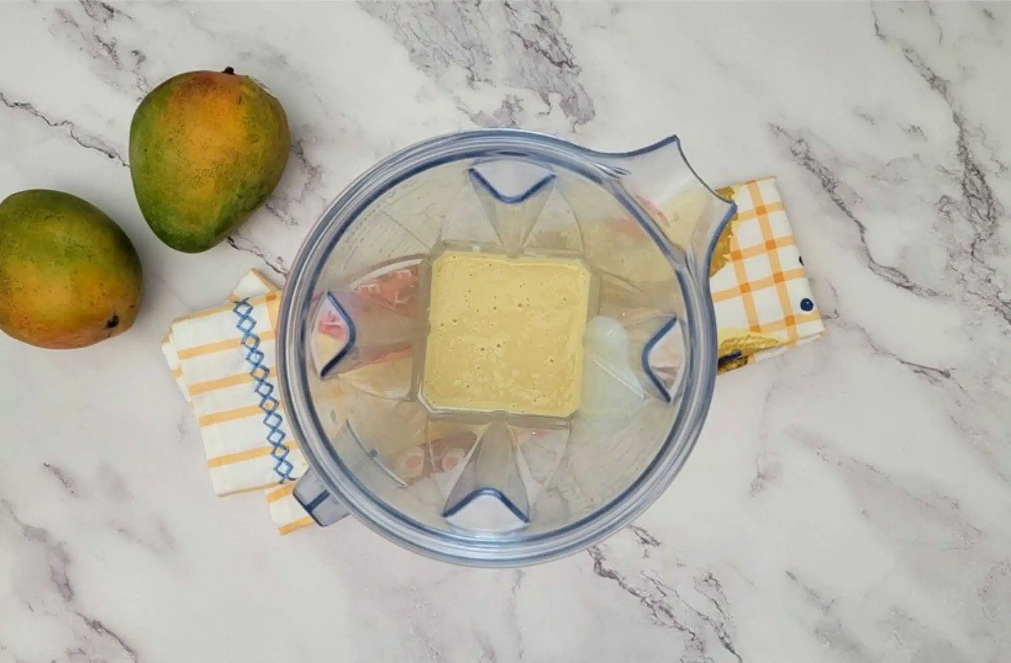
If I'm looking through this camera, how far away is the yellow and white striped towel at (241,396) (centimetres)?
It's 76.8 cm away.

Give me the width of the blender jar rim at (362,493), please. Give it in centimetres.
Somewhere near 20.1 cm.

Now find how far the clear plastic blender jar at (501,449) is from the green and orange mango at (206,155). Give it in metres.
My estimate is 0.203 m.

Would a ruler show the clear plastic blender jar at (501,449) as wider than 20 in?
no

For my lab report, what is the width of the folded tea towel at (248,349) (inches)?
The folded tea towel at (248,349): about 5.5 in.

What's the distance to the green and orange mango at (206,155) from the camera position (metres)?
Roughly 0.707 m.

